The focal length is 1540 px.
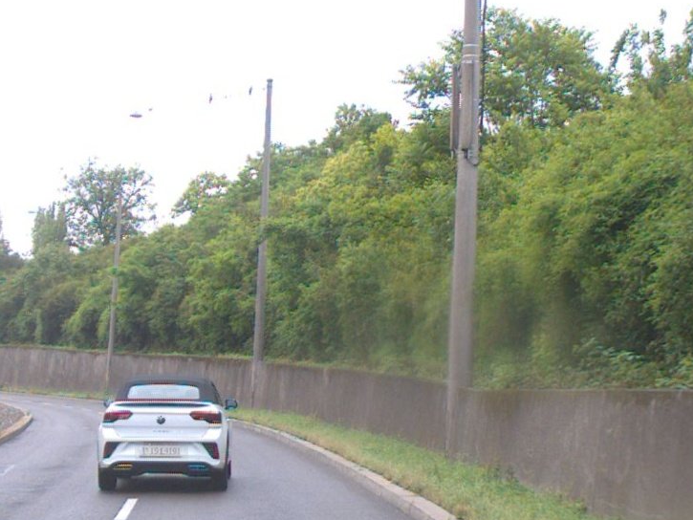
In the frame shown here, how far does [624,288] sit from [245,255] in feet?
164

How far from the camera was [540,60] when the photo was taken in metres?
38.8

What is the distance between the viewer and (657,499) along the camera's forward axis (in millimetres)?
13159

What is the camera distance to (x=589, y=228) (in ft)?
58.3

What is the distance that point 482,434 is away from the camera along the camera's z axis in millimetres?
22087

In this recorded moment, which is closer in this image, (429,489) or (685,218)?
(685,218)

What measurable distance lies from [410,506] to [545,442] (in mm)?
1738

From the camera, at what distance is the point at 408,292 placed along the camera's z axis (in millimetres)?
37330

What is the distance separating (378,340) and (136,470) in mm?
22179

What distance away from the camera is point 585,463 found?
52.1 ft

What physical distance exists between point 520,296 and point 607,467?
956 centimetres

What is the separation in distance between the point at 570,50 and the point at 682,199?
2276cm

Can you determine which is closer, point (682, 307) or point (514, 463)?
point (682, 307)

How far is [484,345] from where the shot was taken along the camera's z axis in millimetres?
26446

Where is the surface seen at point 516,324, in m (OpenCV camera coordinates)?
(2.75, 0.99, 24.90)

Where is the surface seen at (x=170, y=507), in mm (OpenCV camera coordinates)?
(-2049, 2741, 17801)

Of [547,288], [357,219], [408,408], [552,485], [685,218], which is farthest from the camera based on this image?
[357,219]

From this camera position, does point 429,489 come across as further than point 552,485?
Yes

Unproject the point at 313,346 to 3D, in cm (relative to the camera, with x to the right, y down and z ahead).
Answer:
(-115, 281, 5256)

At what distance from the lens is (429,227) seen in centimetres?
3903

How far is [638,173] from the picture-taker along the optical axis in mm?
17624

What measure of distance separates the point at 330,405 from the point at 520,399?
21476mm

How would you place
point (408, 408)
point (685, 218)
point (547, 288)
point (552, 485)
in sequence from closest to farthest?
1. point (685, 218)
2. point (552, 485)
3. point (547, 288)
4. point (408, 408)
